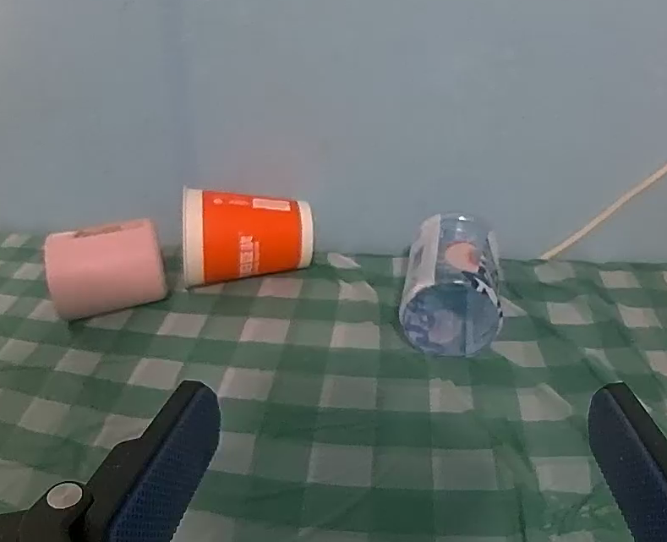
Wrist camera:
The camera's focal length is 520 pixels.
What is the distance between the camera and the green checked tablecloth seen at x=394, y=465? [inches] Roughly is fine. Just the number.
11

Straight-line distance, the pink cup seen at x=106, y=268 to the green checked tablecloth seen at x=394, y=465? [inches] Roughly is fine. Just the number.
10

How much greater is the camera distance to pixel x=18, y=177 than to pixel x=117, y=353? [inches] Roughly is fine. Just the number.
6

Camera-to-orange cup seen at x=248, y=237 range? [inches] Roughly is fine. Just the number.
17

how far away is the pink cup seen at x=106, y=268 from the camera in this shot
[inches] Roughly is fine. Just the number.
15

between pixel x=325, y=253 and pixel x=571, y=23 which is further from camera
pixel x=325, y=253

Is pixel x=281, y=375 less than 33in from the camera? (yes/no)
Yes.

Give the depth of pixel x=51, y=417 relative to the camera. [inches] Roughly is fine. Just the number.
13

